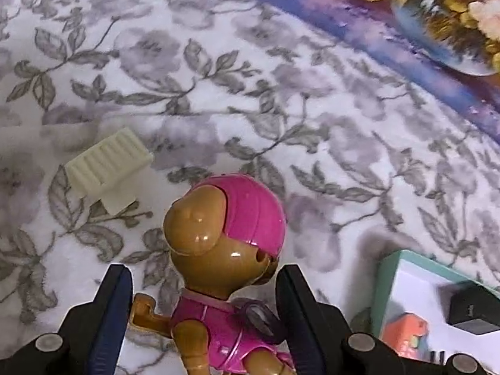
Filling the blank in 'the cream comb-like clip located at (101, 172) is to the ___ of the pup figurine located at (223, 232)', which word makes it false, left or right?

right

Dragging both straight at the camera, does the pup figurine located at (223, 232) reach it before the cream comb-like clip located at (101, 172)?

yes

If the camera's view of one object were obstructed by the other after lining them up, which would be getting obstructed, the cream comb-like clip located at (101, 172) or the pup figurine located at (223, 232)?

the cream comb-like clip

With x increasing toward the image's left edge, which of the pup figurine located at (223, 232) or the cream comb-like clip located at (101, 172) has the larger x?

the cream comb-like clip

